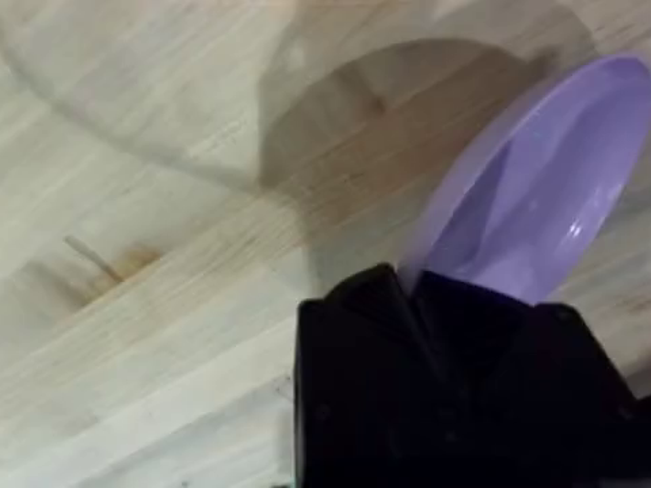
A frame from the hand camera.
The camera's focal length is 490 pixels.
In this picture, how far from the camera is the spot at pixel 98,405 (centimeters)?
37.4 cm
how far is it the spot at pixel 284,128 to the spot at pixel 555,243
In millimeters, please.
154 mm
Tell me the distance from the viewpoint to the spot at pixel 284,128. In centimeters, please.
27.8 cm
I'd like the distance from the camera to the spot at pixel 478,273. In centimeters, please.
23.6 cm
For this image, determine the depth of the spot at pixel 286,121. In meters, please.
0.277 m
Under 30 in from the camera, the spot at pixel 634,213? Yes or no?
yes
